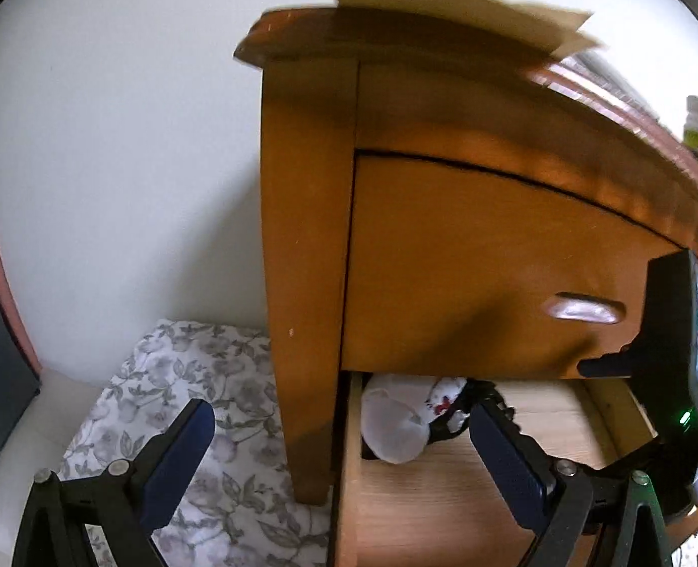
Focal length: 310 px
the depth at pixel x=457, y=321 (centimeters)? 19.3
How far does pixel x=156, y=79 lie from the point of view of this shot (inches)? 16.3
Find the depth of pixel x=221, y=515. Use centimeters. 30.4
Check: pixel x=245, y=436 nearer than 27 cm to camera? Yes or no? No
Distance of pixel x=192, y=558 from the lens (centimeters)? 23.8
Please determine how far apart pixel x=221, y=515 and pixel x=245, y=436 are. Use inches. 5.6
